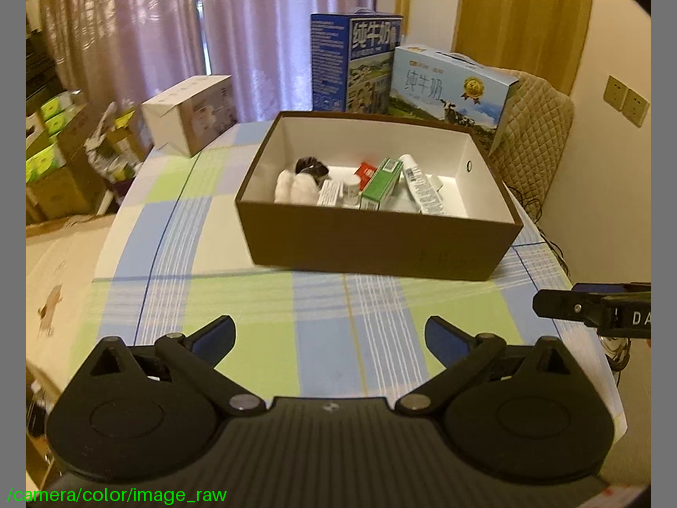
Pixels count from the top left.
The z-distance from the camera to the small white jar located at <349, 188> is 44.6 cm.
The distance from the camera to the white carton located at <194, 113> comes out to 52.6 cm.
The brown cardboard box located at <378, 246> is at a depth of 34.3 cm.
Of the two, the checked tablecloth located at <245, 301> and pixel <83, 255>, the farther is pixel <83, 255>.
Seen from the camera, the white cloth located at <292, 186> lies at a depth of 41.6 cm.
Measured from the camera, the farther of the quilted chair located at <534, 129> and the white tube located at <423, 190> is the quilted chair.
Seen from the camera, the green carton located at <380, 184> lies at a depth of 42.8 cm.
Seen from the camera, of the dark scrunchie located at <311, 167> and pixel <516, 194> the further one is pixel <516, 194>.
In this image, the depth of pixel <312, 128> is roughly 48.4 cm.
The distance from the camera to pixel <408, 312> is 35.6 cm.
